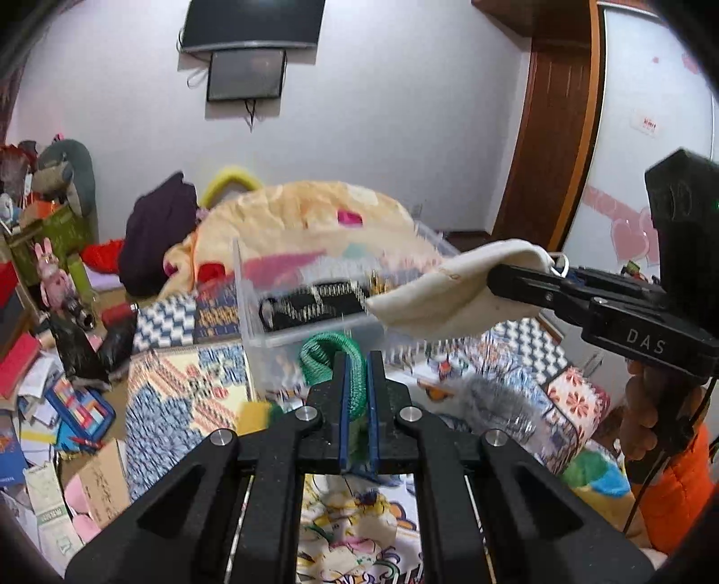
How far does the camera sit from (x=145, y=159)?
3.414ft

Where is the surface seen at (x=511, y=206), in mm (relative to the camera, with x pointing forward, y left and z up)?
(2066, -1308, 725)

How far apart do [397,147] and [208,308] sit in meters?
1.687

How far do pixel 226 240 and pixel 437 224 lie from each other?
1818 mm

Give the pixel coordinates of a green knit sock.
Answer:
(330, 348)

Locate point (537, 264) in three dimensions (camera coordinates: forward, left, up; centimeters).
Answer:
(12.9, -9.7, 1.4)

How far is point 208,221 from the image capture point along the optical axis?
740 mm

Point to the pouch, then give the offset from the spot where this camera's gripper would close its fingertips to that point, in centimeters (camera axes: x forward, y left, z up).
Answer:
[445, 288], offset (2.4, -5.0, 3.6)

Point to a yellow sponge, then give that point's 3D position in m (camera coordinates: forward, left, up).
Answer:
(254,413), at (0.176, 0.077, -0.090)

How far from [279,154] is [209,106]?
1.671ft

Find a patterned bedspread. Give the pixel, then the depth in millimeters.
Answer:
(180, 395), 206 millimeters

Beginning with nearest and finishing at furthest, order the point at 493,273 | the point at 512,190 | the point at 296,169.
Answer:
the point at 493,273, the point at 296,169, the point at 512,190

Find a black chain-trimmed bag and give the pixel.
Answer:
[310,306]

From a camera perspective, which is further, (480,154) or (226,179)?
(480,154)

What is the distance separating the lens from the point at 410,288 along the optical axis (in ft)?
0.541

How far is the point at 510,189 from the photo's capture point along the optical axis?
203.4 centimetres

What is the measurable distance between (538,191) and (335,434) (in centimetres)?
234.1

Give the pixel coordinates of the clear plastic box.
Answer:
(252, 324)

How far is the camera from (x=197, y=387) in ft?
0.716

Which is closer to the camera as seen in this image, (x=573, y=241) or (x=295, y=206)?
(x=295, y=206)

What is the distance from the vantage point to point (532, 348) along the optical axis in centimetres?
31.1

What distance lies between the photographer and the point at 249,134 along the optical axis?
124.8 cm

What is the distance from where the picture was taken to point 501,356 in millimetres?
296
